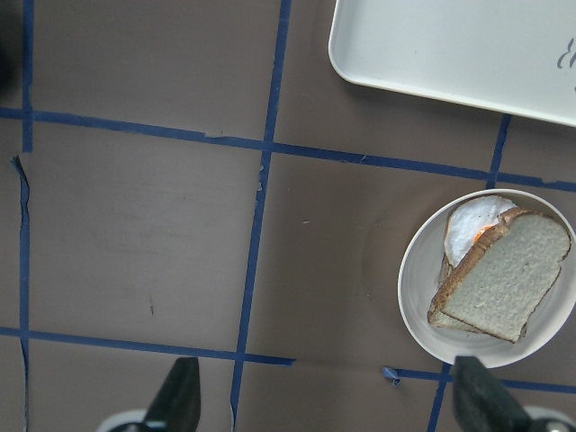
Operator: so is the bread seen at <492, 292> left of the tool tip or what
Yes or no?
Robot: no
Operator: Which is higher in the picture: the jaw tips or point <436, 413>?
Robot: the jaw tips
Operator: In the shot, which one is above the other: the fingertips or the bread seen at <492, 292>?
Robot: the bread seen at <492, 292>
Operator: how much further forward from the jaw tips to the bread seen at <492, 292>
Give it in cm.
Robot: 26.5 cm
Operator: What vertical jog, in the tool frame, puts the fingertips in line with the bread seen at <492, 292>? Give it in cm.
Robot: down 4.8 cm
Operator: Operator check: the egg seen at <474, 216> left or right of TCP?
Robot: right
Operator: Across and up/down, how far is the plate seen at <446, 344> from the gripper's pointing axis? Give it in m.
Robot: right 0.163 m and down 0.118 m
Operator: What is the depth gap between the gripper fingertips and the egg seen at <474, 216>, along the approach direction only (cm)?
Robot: 26.9 cm
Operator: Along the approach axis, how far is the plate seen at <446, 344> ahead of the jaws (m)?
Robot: 0.298 m
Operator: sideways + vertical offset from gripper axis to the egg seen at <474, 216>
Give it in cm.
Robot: right 17.6 cm and up 3.0 cm
